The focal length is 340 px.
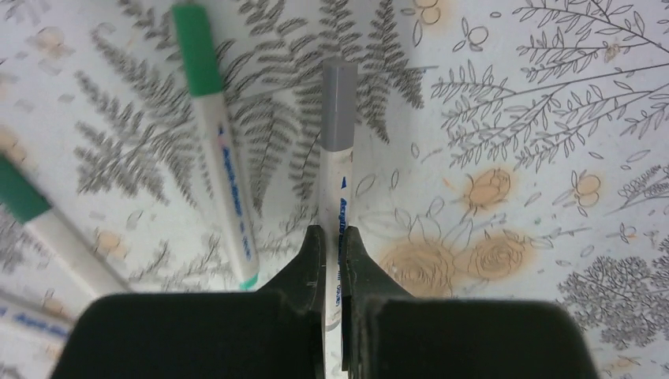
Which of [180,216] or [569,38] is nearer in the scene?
[569,38]

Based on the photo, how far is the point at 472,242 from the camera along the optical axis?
16.6cm

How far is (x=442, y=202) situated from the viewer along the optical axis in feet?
0.513

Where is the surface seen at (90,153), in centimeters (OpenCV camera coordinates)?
(-10.8, -1.7, 14.7)

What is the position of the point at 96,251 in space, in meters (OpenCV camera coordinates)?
(-0.121, 0.029, 0.169)

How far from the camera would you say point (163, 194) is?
6.11 inches

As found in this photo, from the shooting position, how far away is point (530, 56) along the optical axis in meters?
0.129

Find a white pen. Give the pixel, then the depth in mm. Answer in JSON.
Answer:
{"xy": [336, 185], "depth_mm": 128}

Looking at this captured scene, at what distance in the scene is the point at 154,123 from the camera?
141 mm

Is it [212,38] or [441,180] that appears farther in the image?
[441,180]

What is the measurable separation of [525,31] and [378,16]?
5.5 centimetres

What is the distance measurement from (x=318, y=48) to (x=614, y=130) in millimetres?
127

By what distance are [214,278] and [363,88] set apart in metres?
0.120

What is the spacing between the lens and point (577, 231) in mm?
163

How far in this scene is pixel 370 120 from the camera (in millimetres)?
140

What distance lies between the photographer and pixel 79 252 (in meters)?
0.162

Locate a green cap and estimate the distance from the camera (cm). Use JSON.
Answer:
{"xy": [197, 49], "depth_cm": 12.2}

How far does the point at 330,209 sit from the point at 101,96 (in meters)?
0.103
